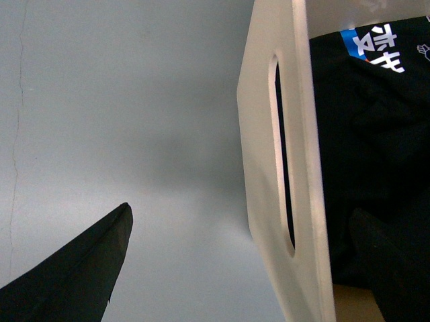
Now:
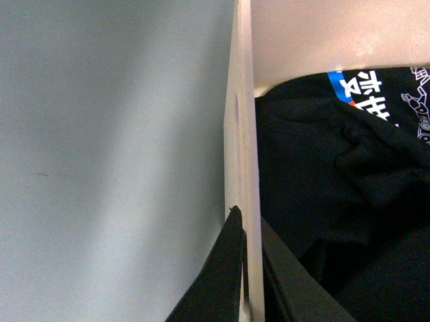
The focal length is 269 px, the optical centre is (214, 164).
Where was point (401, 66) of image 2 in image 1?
[417, 16]
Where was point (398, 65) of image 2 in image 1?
[413, 16]
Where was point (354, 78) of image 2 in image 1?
[368, 34]
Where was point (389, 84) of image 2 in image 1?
[404, 36]
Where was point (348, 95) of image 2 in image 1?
[361, 53]
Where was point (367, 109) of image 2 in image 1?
[382, 66]
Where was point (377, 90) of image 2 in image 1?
[392, 44]
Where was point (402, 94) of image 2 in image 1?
[418, 46]
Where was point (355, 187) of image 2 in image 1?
[373, 145]
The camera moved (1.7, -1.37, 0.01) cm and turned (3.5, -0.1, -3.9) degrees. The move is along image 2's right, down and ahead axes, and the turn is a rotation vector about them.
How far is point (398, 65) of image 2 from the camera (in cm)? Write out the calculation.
Match in image 1: (413, 16)
Lens distortion: small
Without the rotation = (413, 16) rotated by (-3.5, 0.1, 3.9) degrees = (417, 50)
Shift in x = 417 - 398 = 19 px
Pixels from centre = 417 - 214 = 203 px
Depth = (focal length · move right - pixels from centre · move ahead) / shift = (269 · 1.7 - 203 · 0.01) / 19 = (457.3 - 2.03) / 19 = 455.27 / 19 = 24.0 cm
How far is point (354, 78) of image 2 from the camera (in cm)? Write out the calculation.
Match in image 1: (368, 34)
Lens distortion: small
Without the rotation = (368, 34) rotated by (-3.5, 0.1, 3.9) degrees = (372, 64)
Shift in x = 372 - 354 = 18 px
Pixels from centre = 372 - 214 = 158 px
Depth = (focal length · move right - pixels from centre · move ahead) / shift = (269 · 1.7 - 158 · 0.01) / 18 = (457.3 - 1.58) / 18 = 455.72 / 18 = 25.3 cm
